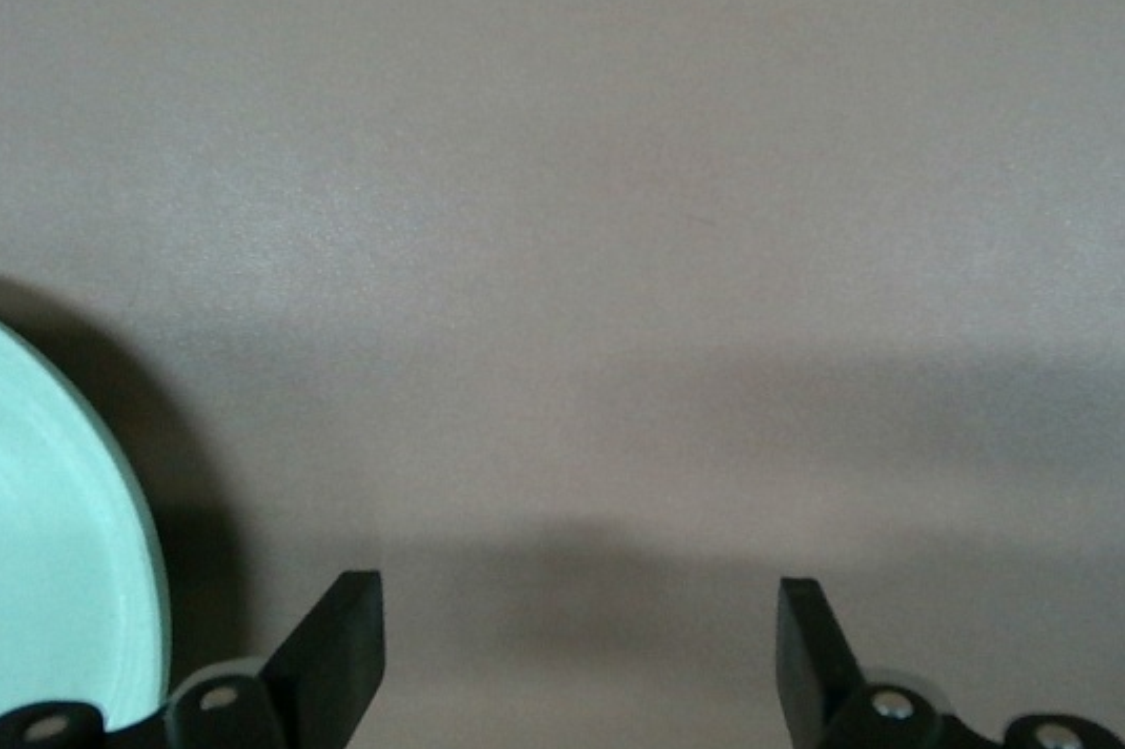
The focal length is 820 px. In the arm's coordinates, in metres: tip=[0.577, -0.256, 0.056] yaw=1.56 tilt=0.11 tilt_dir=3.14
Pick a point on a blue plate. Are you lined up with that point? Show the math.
Blue plate: pixel (57, 558)
Spot straight below the gripper: (594, 550)
Offset right in the picture ~ -0.146 m
Offset up in the picture ~ 0.000 m
Picture right, in the arm's axes = (cos(yaw), sin(yaw)) = (cos(1.56), sin(1.56)) = (0.011, 1.000)
Picture up, in the arm's axes = (-sin(yaw), cos(yaw)) = (-1.000, 0.011)
Move = offset right * picture right + offset up * picture up = -0.146 * (0.011, 1.000) + 0.000 * (-1.000, 0.011) = (-0.002, -0.146) m
Goal = tip + move = (0.577, -0.256) + (-0.002, -0.146) = (0.575, -0.402) m
Length of the move = sqrt((-0.002)**2 + (-0.146)**2) = 0.146 m
Lined up (within 0.02 m)? 0.146 >= 0.02, so no
